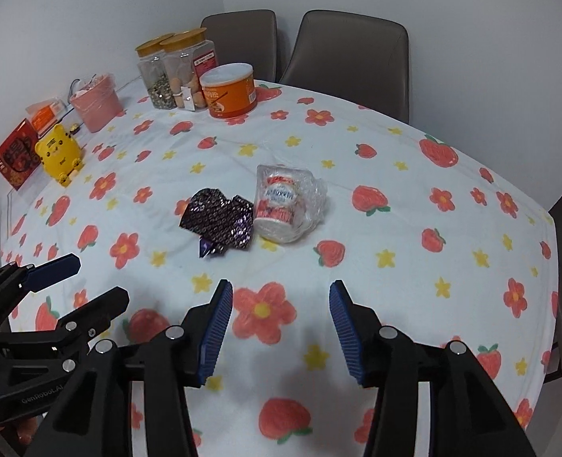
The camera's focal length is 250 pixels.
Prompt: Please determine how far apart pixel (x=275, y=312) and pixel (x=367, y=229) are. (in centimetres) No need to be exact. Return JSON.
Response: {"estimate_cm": 15}

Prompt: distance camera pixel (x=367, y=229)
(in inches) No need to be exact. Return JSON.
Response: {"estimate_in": 11}

